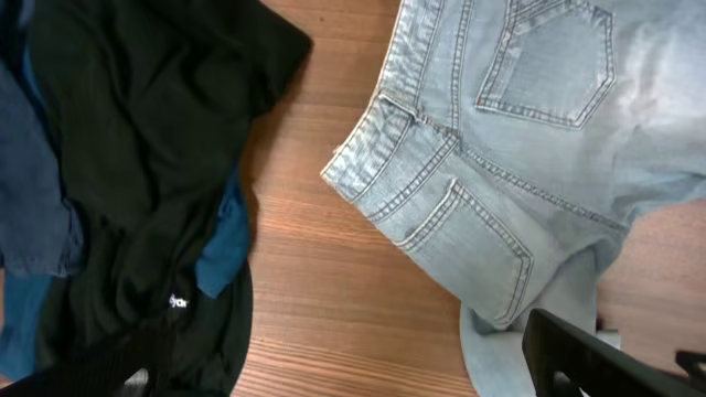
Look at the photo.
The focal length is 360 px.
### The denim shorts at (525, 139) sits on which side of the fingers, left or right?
Right, as far as I can tell.

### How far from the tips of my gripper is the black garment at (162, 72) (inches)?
10.9 inches, roughly.

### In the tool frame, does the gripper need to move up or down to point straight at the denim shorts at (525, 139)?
To aim directly at the denim shorts at (525, 139), the end effector must shift, in its own frame, down.

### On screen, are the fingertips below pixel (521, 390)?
No.

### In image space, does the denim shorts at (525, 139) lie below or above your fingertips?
In the picture, the denim shorts at (525, 139) is above the fingertips.

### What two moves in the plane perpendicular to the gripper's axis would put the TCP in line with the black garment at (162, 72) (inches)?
The gripper should go 6.0 inches left and 1.5 inches up.

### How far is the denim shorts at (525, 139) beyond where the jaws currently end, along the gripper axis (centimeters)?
28.3 centimeters from the fingertips.

